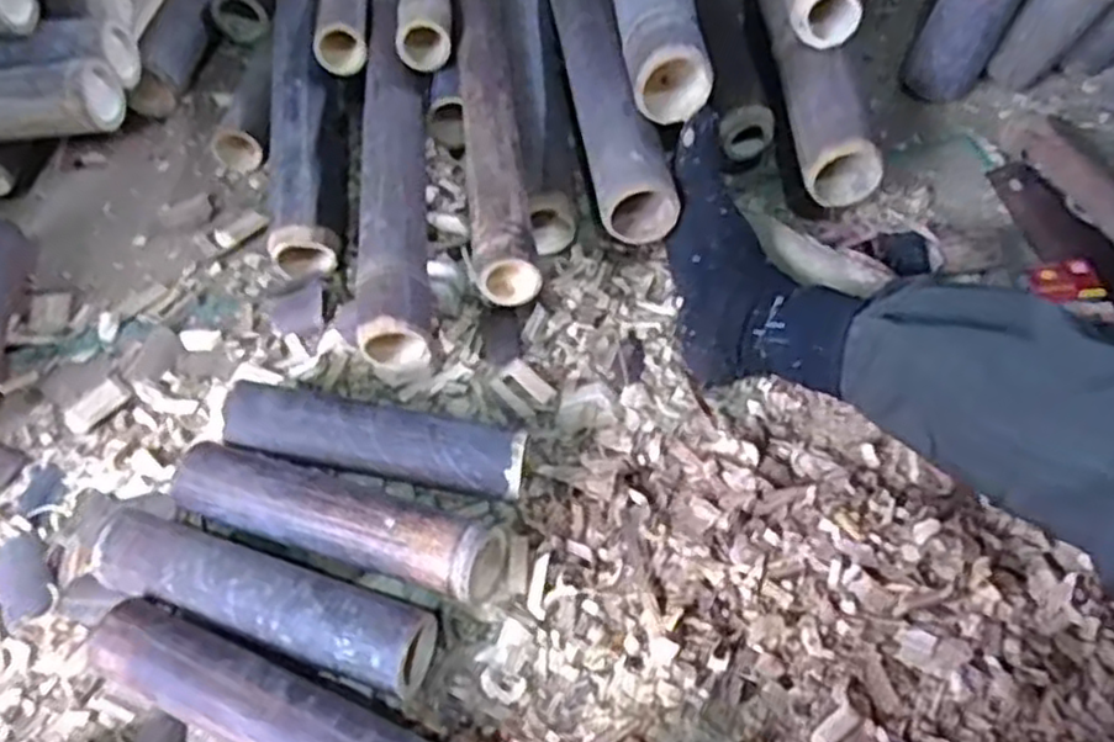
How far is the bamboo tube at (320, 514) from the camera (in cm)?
67.4
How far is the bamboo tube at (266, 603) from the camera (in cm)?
64.4
